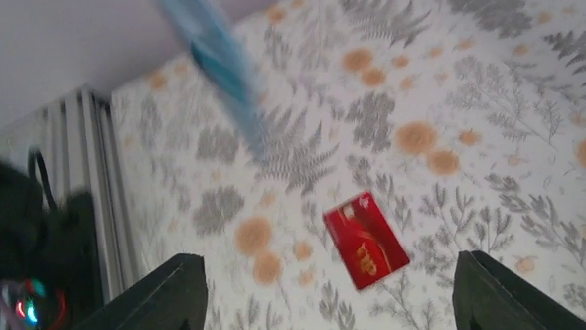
- Sideways, where's the red card at column 371, row 251 compared to the fingertips? Measure in cm.
- To be in line with the red card at column 371, row 251, the fingertips should slide 3.4 centimetres right.
- Approach-axis distance from fingertips to the red card at column 371, row 251, please. Measure in cm.
- Along where the gripper points, the separation between its tips and the red card at column 371, row 251 is 23.1 centimetres.
